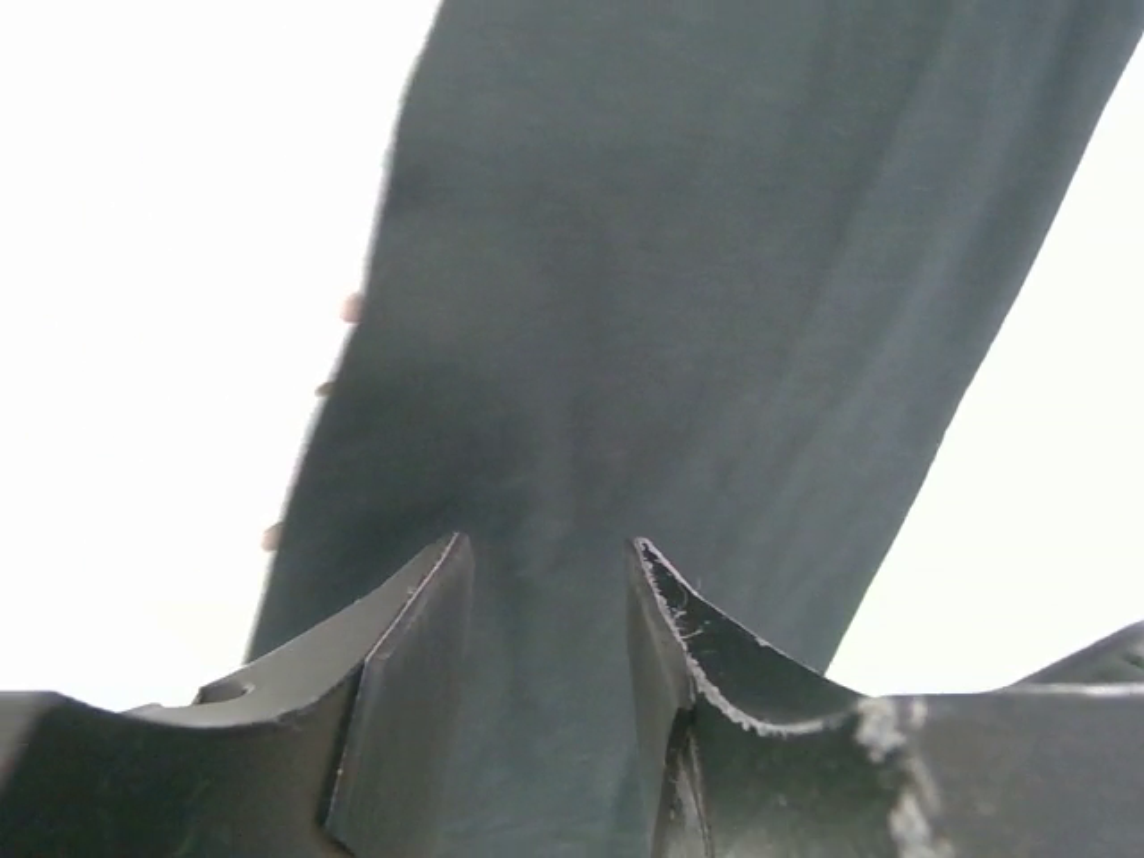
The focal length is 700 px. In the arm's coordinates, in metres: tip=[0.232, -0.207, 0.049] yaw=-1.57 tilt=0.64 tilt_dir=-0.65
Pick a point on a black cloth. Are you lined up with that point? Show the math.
Black cloth: at (705, 249)
Going straight down, the gripper lands at: (489, 482)
Gap right in the picture ~ 0.061 m
Gap up in the picture ~ 0.057 m
Picture right, in the arm's axes = (cos(yaw), sin(yaw)) = (cos(-1.57), sin(-1.57)) = (0.001, -1.000)
Picture up, in the arm's axes = (-sin(yaw), cos(yaw)) = (1.000, 0.001)
Move = gap right * picture right + gap up * picture up = 0.061 * (0.001, -1.000) + 0.057 * (1.000, 0.001) = (0.057, -0.061) m
Target = tip + move = (0.232, -0.207) + (0.057, -0.061) = (0.289, -0.268) m
Distance to move = sqrt(0.057**2 + (-0.061)**2) = 0.083 m
Lined up (within 0.02 m)? 0.083 >= 0.02, so no
